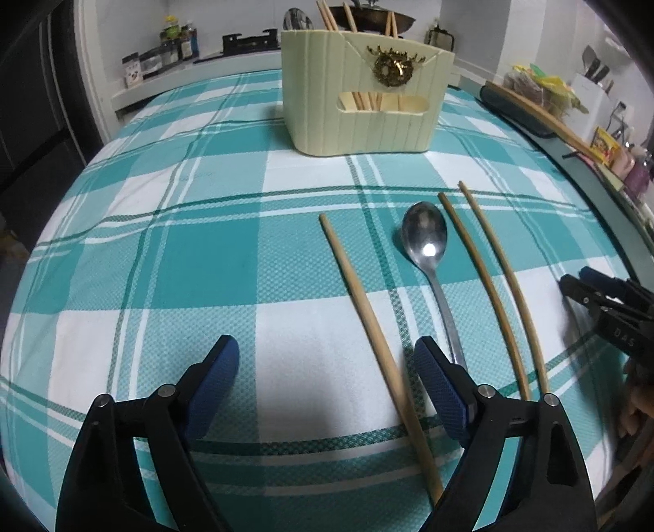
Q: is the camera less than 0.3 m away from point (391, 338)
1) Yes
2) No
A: 1
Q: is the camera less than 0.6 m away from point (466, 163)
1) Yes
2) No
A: 1
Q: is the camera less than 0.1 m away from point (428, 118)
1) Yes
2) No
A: 2
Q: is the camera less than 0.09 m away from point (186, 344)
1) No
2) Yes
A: 1
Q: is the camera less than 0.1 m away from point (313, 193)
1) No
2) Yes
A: 1
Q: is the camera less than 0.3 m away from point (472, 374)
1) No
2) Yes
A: 2
